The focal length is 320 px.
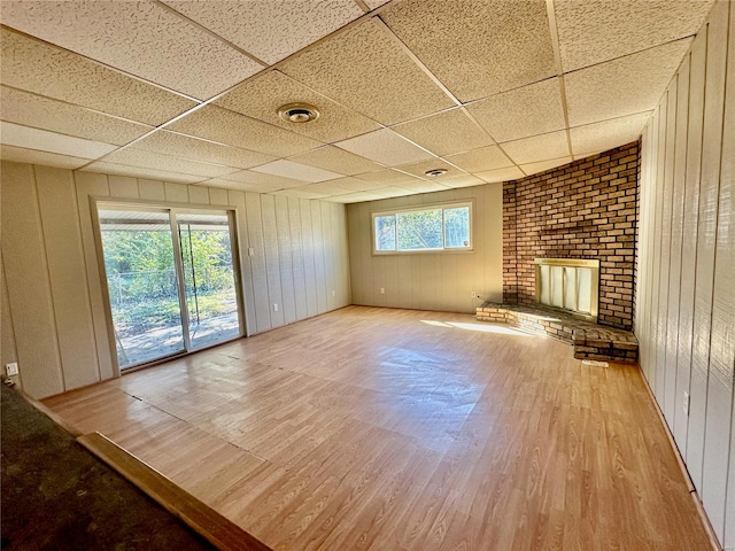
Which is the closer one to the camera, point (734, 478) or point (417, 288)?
point (734, 478)

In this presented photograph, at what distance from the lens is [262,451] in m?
2.14

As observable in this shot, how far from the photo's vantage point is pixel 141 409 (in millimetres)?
2809

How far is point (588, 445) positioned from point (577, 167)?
356 cm

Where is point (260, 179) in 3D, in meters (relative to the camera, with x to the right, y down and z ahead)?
(-1.43, -1.28, 4.20)

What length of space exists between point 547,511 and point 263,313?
4570mm

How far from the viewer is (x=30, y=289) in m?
3.00

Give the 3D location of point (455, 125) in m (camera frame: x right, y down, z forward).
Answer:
(0.72, -1.23, 2.59)

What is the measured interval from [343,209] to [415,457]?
575 centimetres

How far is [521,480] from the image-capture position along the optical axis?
178 centimetres

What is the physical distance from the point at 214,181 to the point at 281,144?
73.3 inches

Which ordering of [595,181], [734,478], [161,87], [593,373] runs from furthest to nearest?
[595,181] > [593,373] > [161,87] > [734,478]

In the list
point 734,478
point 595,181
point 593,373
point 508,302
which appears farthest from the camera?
point 508,302

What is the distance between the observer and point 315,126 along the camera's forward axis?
248 centimetres

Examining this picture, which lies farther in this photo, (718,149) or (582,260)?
(582,260)

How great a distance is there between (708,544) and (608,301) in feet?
10.0

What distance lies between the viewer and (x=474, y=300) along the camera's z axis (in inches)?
227

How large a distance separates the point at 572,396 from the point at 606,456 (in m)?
0.80

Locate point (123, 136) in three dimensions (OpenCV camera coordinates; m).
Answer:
(-1.90, -1.09, 2.46)

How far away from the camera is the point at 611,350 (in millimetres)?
3361

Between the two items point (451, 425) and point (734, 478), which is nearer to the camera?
point (734, 478)

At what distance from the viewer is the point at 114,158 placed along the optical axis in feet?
9.90

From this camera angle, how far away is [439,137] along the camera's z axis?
2869 mm
